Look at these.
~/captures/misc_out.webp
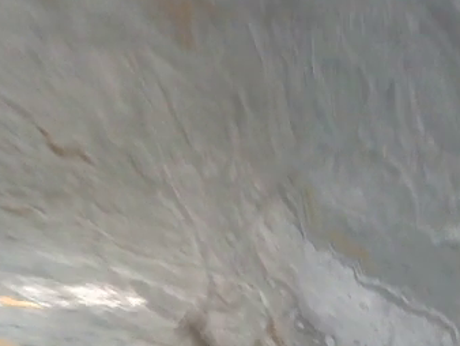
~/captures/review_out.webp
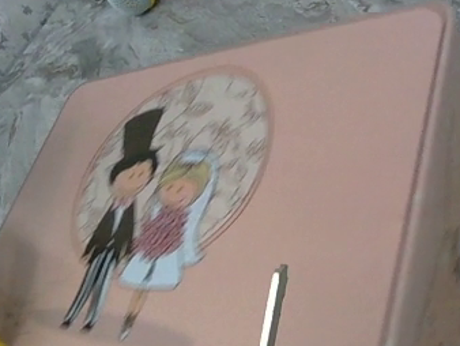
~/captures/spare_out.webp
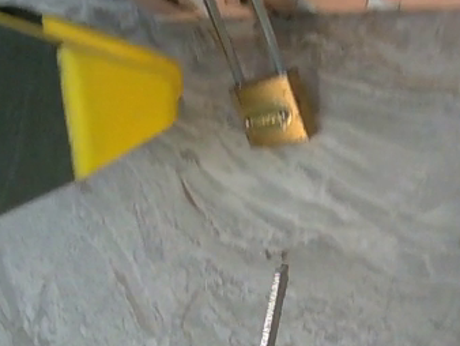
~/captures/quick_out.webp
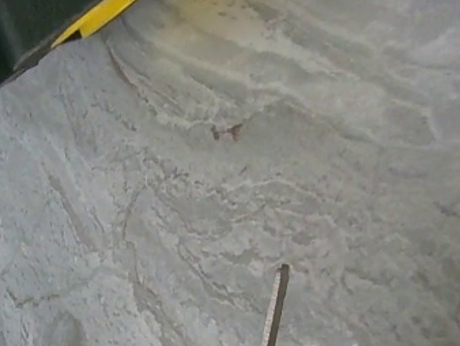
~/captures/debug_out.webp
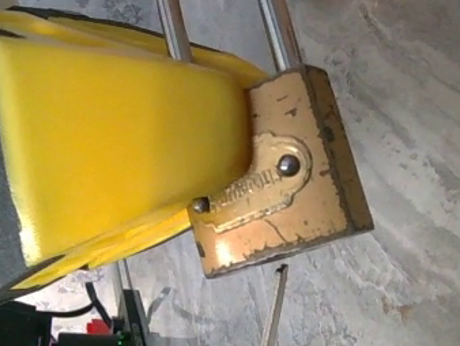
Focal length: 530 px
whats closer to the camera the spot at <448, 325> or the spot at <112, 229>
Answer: The spot at <112, 229>
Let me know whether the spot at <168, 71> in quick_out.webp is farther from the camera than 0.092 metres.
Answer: Yes
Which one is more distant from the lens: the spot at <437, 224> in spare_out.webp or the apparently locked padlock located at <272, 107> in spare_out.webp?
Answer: The apparently locked padlock located at <272, 107> in spare_out.webp
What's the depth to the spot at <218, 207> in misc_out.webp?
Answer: 0.166 metres
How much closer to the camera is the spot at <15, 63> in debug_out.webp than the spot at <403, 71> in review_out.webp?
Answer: 0.121 metres
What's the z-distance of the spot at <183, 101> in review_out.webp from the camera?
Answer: 0.271 metres
